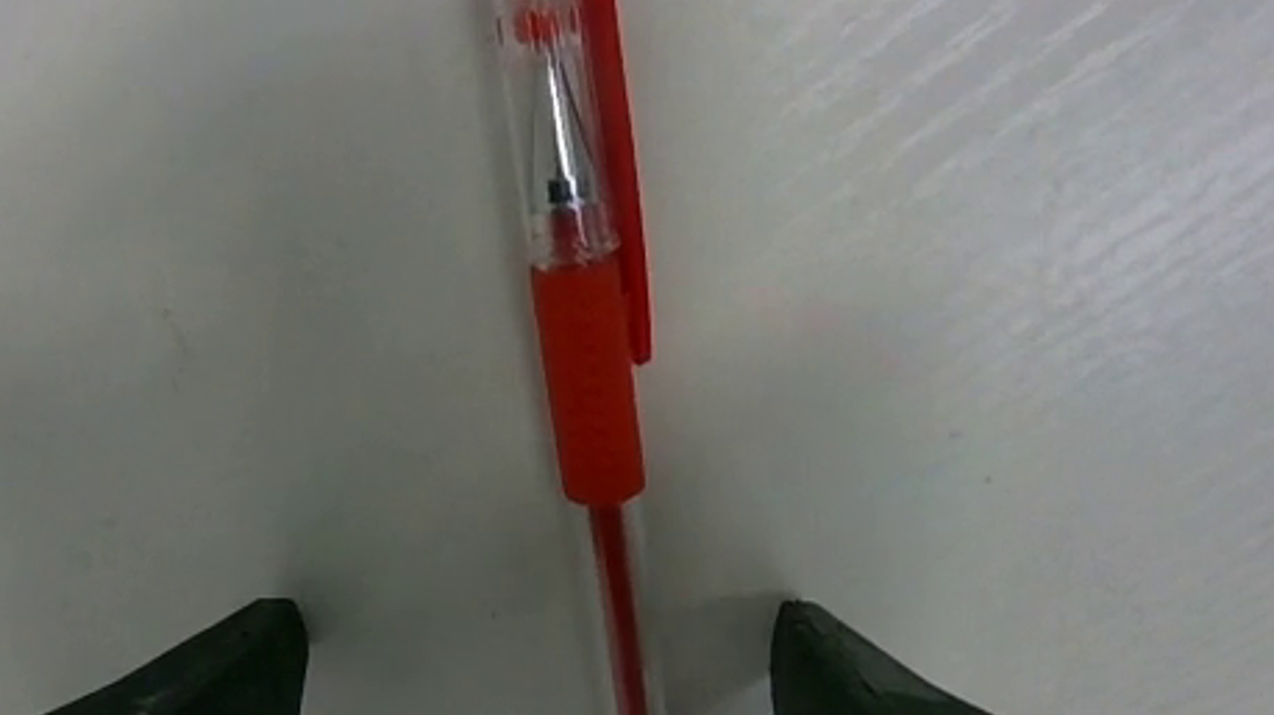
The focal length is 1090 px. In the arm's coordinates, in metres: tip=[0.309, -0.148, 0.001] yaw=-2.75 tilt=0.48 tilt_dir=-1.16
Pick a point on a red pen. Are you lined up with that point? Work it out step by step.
Red pen: pixel (596, 376)
Where the gripper would land: (532, 619)
Error right in the picture ≈ 0.009 m
Error up in the picture ≈ 0.037 m
Picture right, in the arm's axes = (cos(yaw), sin(yaw)) = (cos(-2.75), sin(-2.75)) = (-0.924, -0.382)
Picture up, in the arm's axes = (-sin(yaw), cos(yaw)) = (0.382, -0.924)
Move = error right × picture right + error up × picture up = 0.009 × (-0.924, -0.382) + 0.037 × (0.382, -0.924) = (0.006, -0.038) m
Goal = tip + move = (0.309, -0.148) + (0.006, -0.038) = (0.315, -0.186) m
Length of the move = √(0.006² + (-0.038)²) = 0.038 m
Lined up (within 0.02 m)? 0.038 ≥ 0.02, so no
